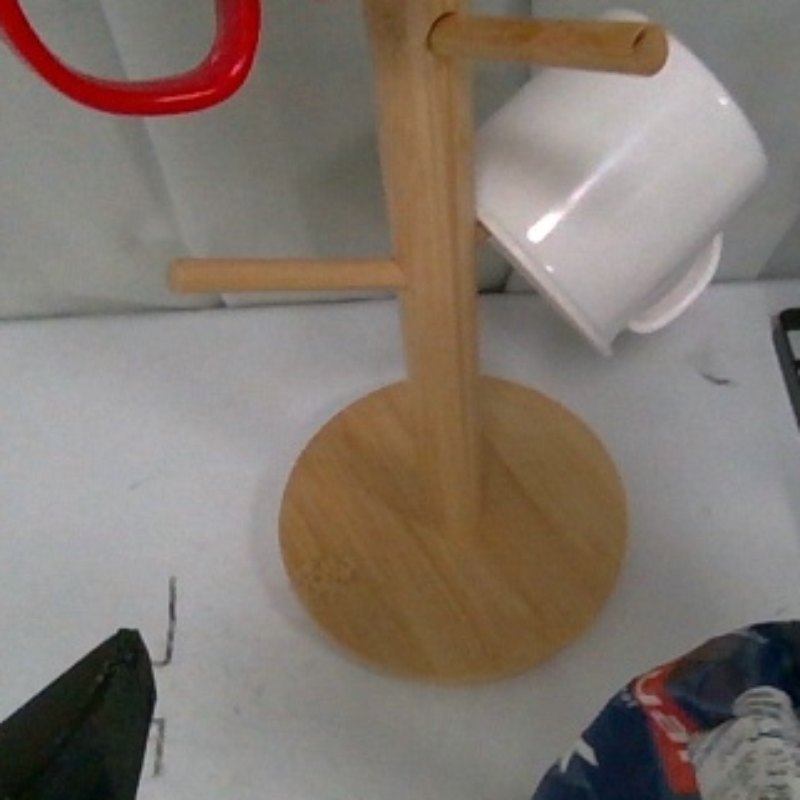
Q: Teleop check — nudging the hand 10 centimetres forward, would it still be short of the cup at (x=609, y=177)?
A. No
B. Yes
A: B
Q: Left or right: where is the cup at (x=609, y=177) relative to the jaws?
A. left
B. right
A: B
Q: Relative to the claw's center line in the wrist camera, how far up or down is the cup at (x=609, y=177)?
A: up 0.2 centimetres
